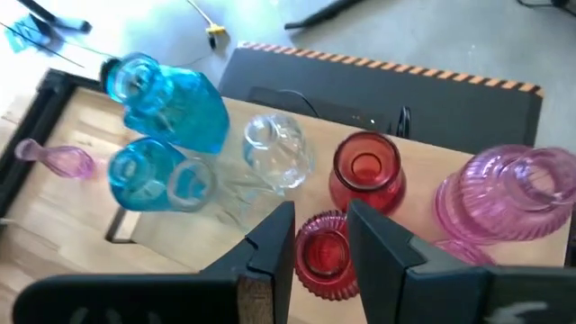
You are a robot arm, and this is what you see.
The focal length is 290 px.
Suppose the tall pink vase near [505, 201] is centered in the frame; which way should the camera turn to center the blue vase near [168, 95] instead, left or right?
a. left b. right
a
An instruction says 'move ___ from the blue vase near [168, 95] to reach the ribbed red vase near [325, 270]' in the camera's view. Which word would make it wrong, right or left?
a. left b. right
a
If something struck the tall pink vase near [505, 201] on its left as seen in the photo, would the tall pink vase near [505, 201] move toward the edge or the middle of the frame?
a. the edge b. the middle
a
